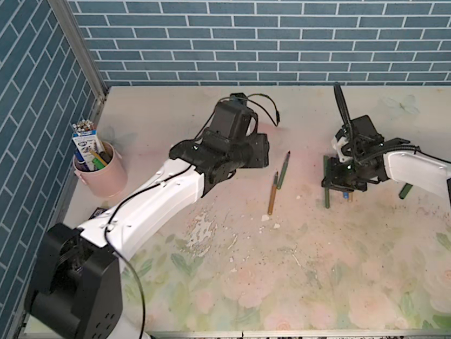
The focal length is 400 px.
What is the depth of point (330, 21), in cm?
107.4
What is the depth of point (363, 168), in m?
0.76
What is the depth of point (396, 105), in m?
1.21
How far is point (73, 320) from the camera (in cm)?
44.0
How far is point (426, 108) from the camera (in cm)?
122.2
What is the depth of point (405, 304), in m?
0.84
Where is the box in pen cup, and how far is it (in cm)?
(88, 147), 89.1 cm
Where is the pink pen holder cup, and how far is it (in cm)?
(108, 181), 95.1 cm
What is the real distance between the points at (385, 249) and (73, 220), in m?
0.75
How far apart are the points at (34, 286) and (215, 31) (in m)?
0.80
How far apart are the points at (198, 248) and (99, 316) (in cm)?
47.8
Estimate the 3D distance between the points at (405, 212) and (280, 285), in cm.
35.6
